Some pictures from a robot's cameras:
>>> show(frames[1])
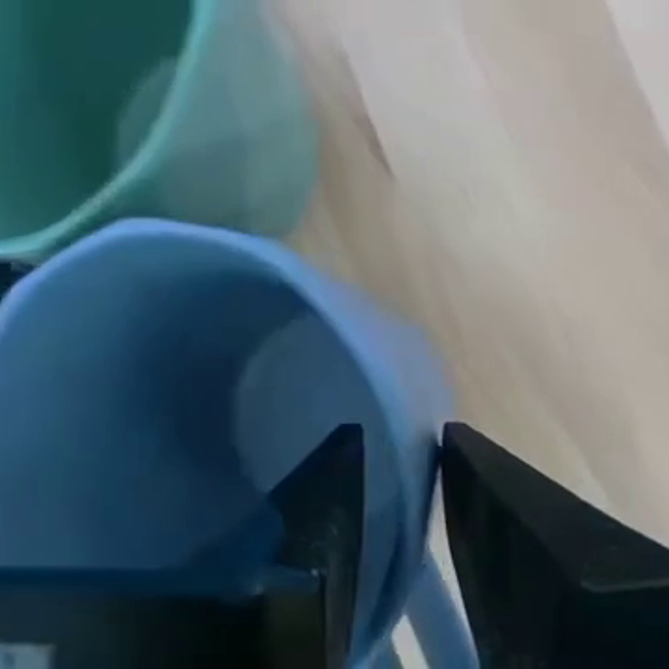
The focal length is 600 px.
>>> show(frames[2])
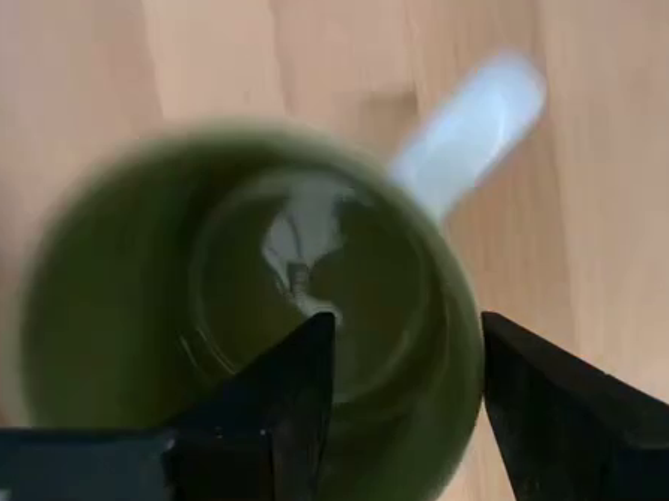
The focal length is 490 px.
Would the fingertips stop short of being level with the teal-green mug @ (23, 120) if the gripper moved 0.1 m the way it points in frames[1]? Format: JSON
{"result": false}
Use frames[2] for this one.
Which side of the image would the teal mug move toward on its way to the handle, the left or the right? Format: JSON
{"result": "right"}
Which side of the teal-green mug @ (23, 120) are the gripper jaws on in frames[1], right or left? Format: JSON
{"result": "right"}
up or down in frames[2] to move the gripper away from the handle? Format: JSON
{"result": "down"}
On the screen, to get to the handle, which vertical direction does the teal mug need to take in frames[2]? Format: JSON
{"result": "up"}
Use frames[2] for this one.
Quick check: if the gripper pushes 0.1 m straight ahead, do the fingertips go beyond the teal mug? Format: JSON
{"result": true}
